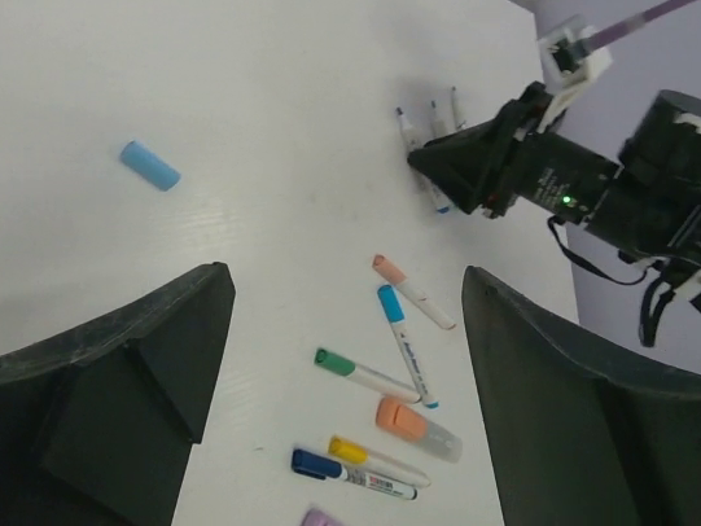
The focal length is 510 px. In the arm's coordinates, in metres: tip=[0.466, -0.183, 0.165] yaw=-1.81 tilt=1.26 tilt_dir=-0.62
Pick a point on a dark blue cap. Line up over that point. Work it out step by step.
Dark blue cap: at (307, 464)
Spot straight below the gripper: (113, 290)
Offset right in the picture ~ 0.132 m
Offset up in the picture ~ -0.107 m
Picture right, in the arm's axes = (cos(yaw), sin(yaw)) = (cos(-1.81), sin(-1.81)) = (-0.237, -0.972)
Picture up, in the arm's axes = (-sin(yaw), cos(yaw)) = (0.972, -0.237)
Move = offset right * picture right + offset up * picture up = 0.132 * (-0.237, -0.972) + (-0.107) * (0.972, -0.237) = (-0.135, -0.103) m
New position = tip + move = (0.466, -0.183) + (-0.135, -0.103) = (0.331, -0.286) m
Distance to move = sqrt((-0.135)**2 + (-0.103)**2) = 0.170 m
Lined up to begin with (within 0.02 m)? 0.170 >= 0.02, so no
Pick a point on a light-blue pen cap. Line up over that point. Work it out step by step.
Light-blue pen cap: at (388, 298)
Spot straight below the gripper: (113, 290)
Offset right in the picture ~ 0.217 m
Offset up in the picture ~ 0.004 m
Picture right, in the arm's axes = (cos(yaw), sin(yaw)) = (cos(-1.81), sin(-1.81)) = (-0.237, -0.972)
Picture up, in the arm's axes = (-sin(yaw), cos(yaw)) = (0.972, -0.237)
Move = offset right * picture right + offset up * picture up = 0.217 * (-0.237, -0.972) + 0.004 * (0.972, -0.237) = (-0.048, -0.212) m
New position = tip + move = (0.466, -0.183) + (-0.048, -0.212) = (0.418, -0.395) m
Distance to move = sqrt((-0.048)**2 + (-0.212)**2) = 0.217 m
Lined up to begin with (within 0.02 m)? 0.217 >= 0.02, so no
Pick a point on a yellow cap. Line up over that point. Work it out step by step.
Yellow cap: at (342, 448)
Spot straight below the gripper: (113, 290)
Offset right in the picture ~ 0.165 m
Offset up in the picture ~ -0.103 m
Picture right, in the arm's axes = (cos(yaw), sin(yaw)) = (cos(-1.81), sin(-1.81)) = (-0.237, -0.972)
Picture up, in the arm's axes = (-sin(yaw), cos(yaw)) = (0.972, -0.237)
Move = offset right * picture right + offset up * picture up = 0.165 * (-0.237, -0.972) + (-0.103) * (0.972, -0.237) = (-0.139, -0.136) m
New position = tip + move = (0.466, -0.183) + (-0.139, -0.136) = (0.327, -0.319) m
Distance to move = sqrt((-0.139)**2 + (-0.136)**2) = 0.194 m
Lined up to begin with (within 0.02 m)? 0.194 >= 0.02, so no
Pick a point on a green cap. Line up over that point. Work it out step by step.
Green cap: at (327, 360)
Spot straight below the gripper: (113, 290)
Offset right in the picture ~ 0.148 m
Offset up in the picture ~ -0.042 m
Picture right, in the arm's axes = (cos(yaw), sin(yaw)) = (cos(-1.81), sin(-1.81)) = (-0.237, -0.972)
Picture up, in the arm's axes = (-sin(yaw), cos(yaw)) = (0.972, -0.237)
Move = offset right * picture right + offset up * picture up = 0.148 * (-0.237, -0.972) + (-0.042) * (0.972, -0.237) = (-0.076, -0.134) m
New position = tip + move = (0.466, -0.183) + (-0.076, -0.134) = (0.390, -0.317) m
Distance to move = sqrt((-0.076)**2 + (-0.134)**2) = 0.154 m
Lined up to begin with (within 0.02 m)? 0.154 >= 0.02, so no
